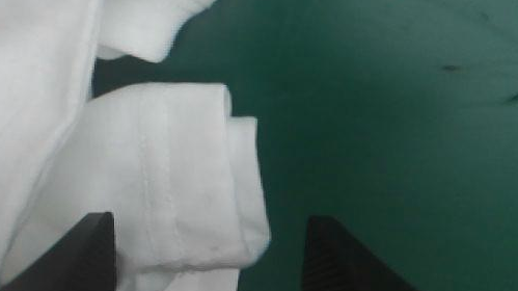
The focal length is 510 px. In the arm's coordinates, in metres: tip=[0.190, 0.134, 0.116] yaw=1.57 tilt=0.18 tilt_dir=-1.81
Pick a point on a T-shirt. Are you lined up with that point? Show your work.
T-shirt: at (184, 192)
Going straight down, the gripper lands at: (215, 228)
Gap right in the picture ≈ -0.009 m
Gap up in the picture ≈ 0.009 m
Picture right, in the arm's axes = (cos(yaw), sin(yaw)) = (cos(1.57), sin(1.57)) = (0.001, 1.000)
Picture up, in the arm's axes = (-sin(yaw), cos(yaw)) = (-1.000, 0.001)
Move = gap right × picture right + gap up × picture up = -0.009 × (0.001, 1.000) + 0.009 × (-1.000, 0.001) = (-0.009, -0.009) m
New position = tip + move = (0.190, 0.134) + (-0.009, -0.009) = (0.181, 0.125) m
Length of the move = √((-0.009)² + (-0.009)²) = 0.013 m
Lined up (within 0.02 m)? 0.013 < 0.02, so yes
